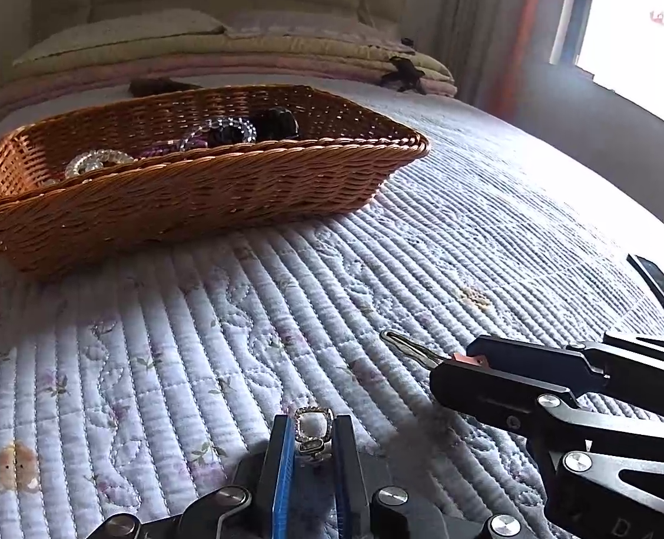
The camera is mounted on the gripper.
Depth of point x=45, y=99 from the viewer?
Answer:
735 mm
Depth of point x=315, y=414 from the viewer?
Answer:
121 mm
Depth of point x=276, y=300 from the viewer?
Answer:
173 mm
Depth of point x=145, y=119 from the viewer?
Answer:
263 mm
